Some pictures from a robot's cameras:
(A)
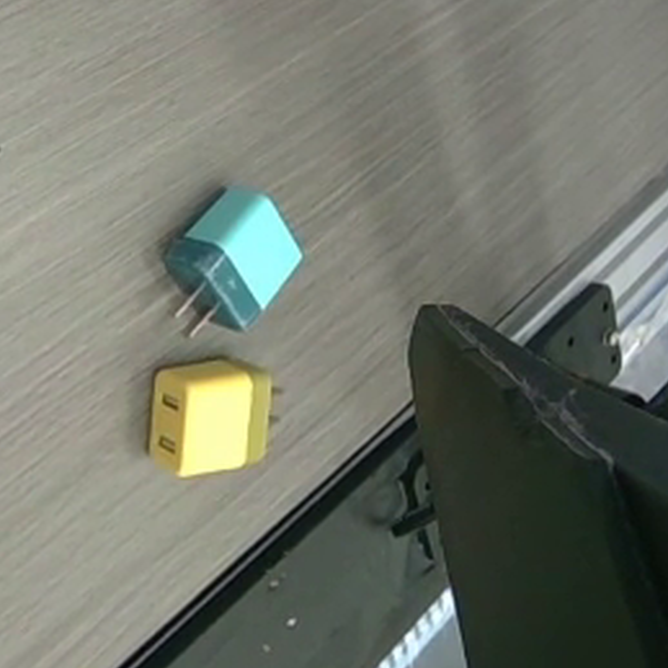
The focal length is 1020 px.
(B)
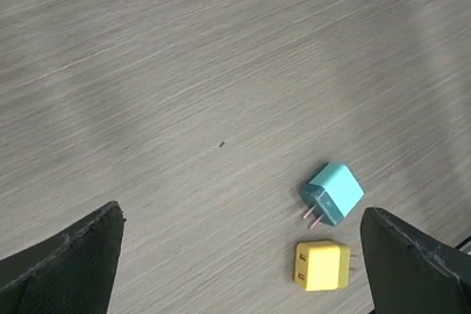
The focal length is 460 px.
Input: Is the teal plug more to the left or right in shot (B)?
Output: right
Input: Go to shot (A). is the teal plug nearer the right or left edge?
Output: left
